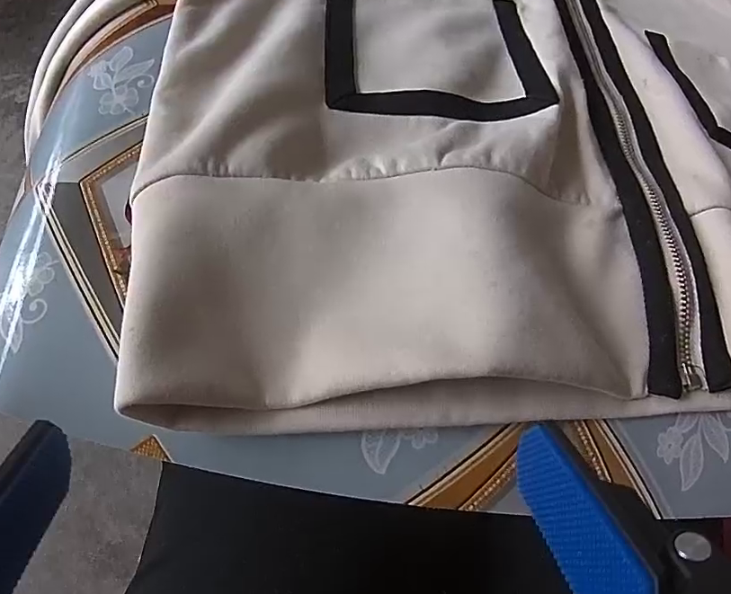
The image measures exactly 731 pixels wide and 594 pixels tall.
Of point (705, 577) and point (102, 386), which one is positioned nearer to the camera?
point (705, 577)

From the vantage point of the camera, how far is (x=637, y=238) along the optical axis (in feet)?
0.672

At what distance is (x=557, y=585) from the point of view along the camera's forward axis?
0.730ft

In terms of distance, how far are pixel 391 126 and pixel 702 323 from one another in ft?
0.493

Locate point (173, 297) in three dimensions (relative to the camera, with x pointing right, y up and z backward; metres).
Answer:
(-0.060, 0.000, -0.165)

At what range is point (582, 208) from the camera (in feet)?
0.698

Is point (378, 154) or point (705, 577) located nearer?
point (705, 577)

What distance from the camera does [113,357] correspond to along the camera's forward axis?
173 millimetres

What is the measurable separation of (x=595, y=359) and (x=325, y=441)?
9.4 centimetres

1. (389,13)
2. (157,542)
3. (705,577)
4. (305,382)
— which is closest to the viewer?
(705,577)

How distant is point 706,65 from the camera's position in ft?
0.957

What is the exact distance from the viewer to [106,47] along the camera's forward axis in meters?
0.252

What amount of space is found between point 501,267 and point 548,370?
3.7 cm

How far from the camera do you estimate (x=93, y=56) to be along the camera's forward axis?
250mm

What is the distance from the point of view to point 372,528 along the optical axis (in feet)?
0.704

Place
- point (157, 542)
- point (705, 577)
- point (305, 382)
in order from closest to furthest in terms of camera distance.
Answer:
point (705, 577) < point (305, 382) < point (157, 542)

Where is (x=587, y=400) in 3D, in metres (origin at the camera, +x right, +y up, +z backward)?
(0.080, -0.037, -0.184)

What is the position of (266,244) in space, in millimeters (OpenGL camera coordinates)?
(-33, 17, -182)

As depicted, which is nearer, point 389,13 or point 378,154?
point 378,154

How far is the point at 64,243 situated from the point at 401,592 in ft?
0.647

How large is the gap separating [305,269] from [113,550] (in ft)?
1.651

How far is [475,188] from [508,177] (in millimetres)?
16

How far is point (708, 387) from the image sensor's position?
184 mm
